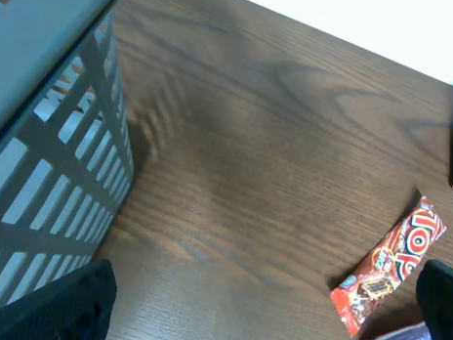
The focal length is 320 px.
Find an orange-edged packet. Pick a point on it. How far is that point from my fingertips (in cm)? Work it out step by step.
Where the fingertips would meet: pixel (262, 277), depth ~ 9.5 cm
Orange-edged packet: pixel (391, 262), depth ~ 34.6 cm
Ahead = object depth - fingertip depth = 34.6 - 9.5 = 25.1 cm
Right of the fingertips ~ 13.8 cm
Down from the fingertips ~ 7.3 cm
Straight-line distance = sqrt(ahead**2 + right**2 + down**2) = sqrt(25.1**2 + 13.8**2 + 7.3**2) = 29.6 cm
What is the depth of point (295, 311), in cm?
33.1
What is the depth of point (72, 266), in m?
0.252
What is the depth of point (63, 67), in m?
0.105
